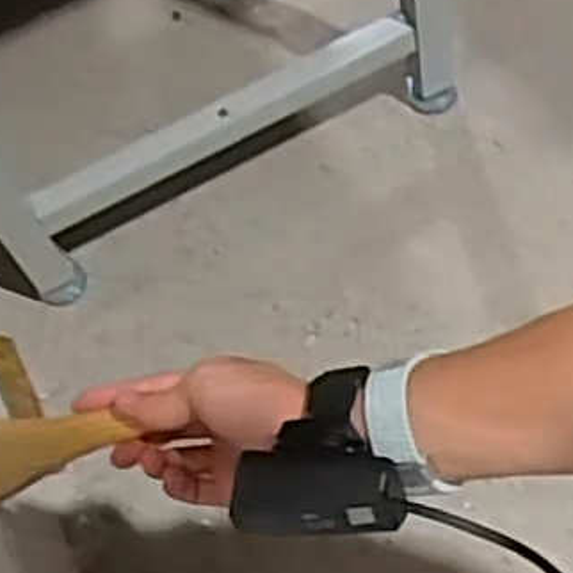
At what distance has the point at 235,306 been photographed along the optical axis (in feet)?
3.624

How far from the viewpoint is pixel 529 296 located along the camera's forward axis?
1045 millimetres

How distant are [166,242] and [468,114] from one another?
0.340 m

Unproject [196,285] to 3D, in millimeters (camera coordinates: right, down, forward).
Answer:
(-89, 0, 1118)

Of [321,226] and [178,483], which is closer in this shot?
[178,483]

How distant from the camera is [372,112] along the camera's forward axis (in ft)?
3.927

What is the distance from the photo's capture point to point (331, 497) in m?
0.444

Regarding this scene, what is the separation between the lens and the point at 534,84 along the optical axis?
1.197 metres

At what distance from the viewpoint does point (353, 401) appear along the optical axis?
0.476m

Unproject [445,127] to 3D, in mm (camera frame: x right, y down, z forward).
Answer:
(166, -165, 1177)

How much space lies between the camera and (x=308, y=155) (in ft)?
3.863

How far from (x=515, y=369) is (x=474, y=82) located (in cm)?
80.7

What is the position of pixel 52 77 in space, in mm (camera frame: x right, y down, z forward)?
(-271, -241, 1340)

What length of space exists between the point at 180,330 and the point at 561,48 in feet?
1.693

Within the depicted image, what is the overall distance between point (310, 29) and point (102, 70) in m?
0.247

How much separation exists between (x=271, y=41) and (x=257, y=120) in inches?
7.74

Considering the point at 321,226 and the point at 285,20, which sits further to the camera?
the point at 285,20

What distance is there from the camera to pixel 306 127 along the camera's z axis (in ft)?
3.914

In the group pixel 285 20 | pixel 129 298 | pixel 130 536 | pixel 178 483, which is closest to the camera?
pixel 178 483

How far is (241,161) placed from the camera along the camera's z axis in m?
1.193

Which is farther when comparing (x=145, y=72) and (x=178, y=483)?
(x=145, y=72)

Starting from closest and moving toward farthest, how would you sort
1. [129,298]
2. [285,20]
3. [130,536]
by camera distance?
[130,536], [129,298], [285,20]

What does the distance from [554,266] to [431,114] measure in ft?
0.748
